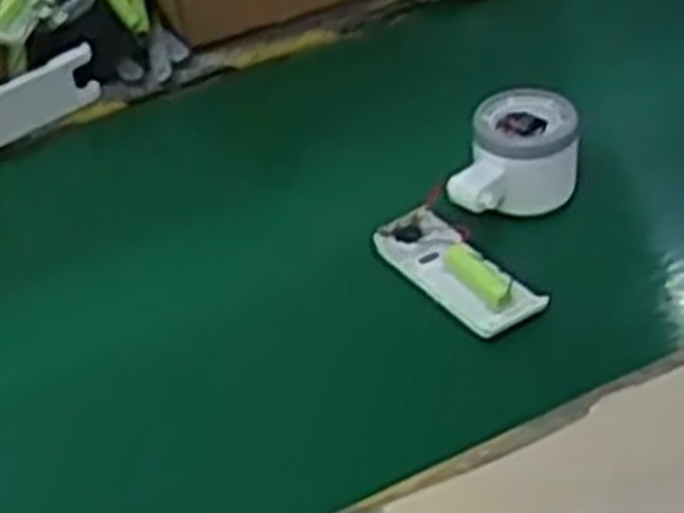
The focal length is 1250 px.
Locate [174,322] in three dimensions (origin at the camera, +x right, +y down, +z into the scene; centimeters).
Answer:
(-12.9, 5.1, 95.5)

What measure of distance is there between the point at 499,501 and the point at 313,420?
485 millimetres

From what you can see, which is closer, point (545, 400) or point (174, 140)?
point (174, 140)

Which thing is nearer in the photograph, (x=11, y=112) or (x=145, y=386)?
(x=11, y=112)

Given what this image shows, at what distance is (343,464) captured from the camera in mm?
1051

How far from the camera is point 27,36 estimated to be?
0.886 meters

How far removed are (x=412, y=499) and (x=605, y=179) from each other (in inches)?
15.23

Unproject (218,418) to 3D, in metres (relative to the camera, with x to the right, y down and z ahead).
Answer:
(-0.100, 0.131, 1.008)

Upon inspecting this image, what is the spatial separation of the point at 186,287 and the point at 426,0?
0.290 meters

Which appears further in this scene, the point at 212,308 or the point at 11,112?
the point at 212,308

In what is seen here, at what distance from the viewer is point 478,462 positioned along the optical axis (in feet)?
1.864

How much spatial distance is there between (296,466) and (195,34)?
370 millimetres

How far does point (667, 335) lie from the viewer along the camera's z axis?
101.8 cm

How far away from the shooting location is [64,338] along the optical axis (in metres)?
0.938

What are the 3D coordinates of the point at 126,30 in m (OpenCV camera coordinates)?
(-0.166, -0.173, 0.956)

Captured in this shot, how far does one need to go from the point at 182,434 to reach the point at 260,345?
0.337ft

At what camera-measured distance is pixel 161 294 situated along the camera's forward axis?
0.939 m

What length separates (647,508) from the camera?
532mm

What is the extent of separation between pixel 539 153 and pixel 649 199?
21.4 cm

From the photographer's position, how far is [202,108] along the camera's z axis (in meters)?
0.919

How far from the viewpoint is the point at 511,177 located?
0.711 metres
